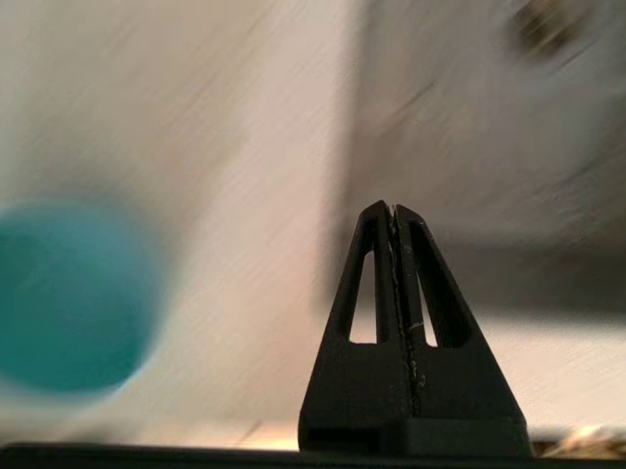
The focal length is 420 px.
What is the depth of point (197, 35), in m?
0.263
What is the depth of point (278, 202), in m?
0.289
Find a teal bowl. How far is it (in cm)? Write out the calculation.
Position in the image: (44, 300)
Endpoints: (45, 207), (45, 391)
Apparent span = 391 − 207 = 184 px
Real span ≈ 12.1 cm
Depth = focal length × real span ÷ apparent span = 420 × 12.1 ÷ 184 = 27.6 cm
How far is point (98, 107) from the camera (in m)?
0.260
